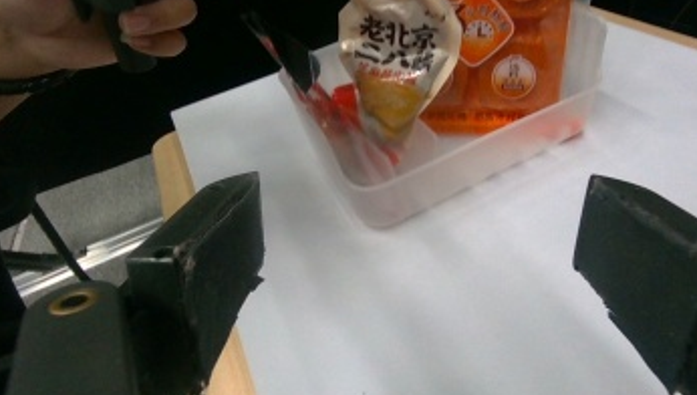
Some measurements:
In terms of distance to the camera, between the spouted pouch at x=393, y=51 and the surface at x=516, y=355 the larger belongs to the spouted pouch at x=393, y=51.
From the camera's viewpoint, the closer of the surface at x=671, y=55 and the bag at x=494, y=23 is the bag at x=494, y=23.
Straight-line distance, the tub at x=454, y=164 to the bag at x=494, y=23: 12.8 cm.
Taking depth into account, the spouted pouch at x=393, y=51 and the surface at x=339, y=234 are 14.1 cm apart.
